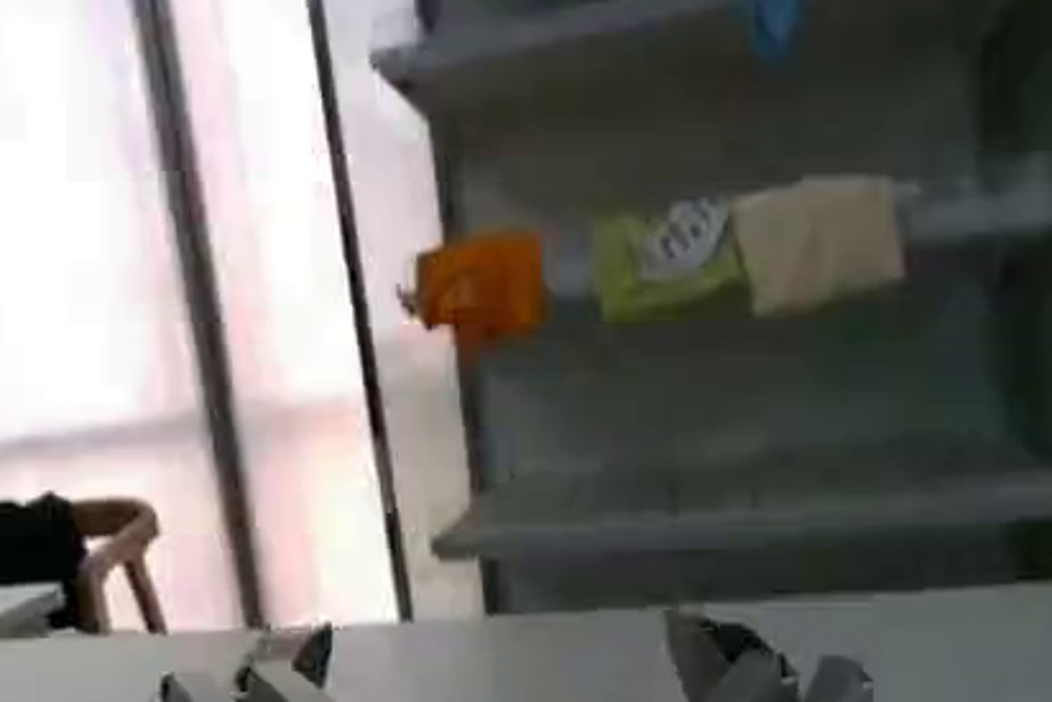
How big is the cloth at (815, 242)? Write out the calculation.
Real size ≈ 19.2 cm
Opposite edges: (743, 262), (896, 222)
Apparent size = √((896 - 743)² + (262 - 222)²) = 158 px
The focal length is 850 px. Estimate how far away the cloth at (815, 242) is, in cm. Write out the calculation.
Distance from the camera = focal length · real size / apparent size = 850 · 19.2 / 158 = 103.3 cm
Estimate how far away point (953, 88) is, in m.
1.347
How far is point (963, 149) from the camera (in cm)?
136.0
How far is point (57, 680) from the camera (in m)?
0.695
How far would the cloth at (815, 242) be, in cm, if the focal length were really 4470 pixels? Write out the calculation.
Distance from the camera = focal length · real size / apparent size = 4470 · 19.2 / 158 = 543.2 cm
